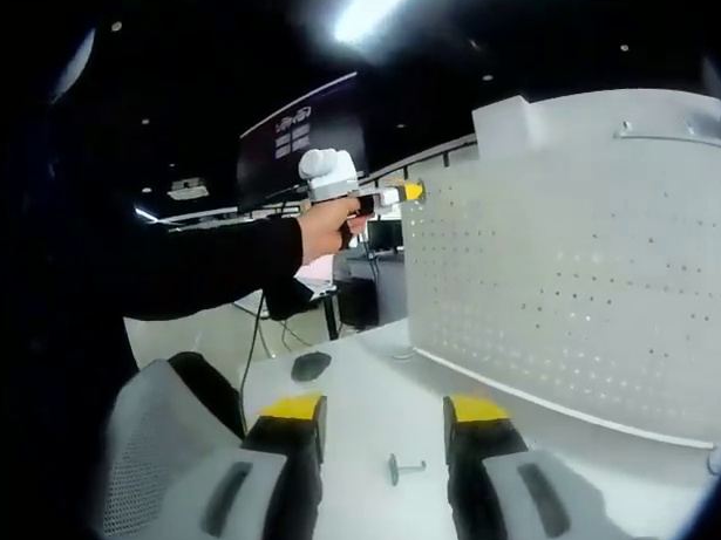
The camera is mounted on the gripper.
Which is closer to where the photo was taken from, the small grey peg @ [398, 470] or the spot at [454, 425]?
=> The spot at [454, 425]
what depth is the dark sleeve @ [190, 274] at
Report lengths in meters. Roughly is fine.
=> Approximately 0.22 m
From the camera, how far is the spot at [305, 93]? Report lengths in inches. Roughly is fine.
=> Approximately 26 in
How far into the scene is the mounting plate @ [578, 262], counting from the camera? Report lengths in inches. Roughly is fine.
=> Approximately 8 in
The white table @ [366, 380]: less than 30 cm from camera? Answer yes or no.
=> No
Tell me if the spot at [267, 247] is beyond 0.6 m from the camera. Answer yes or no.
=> No
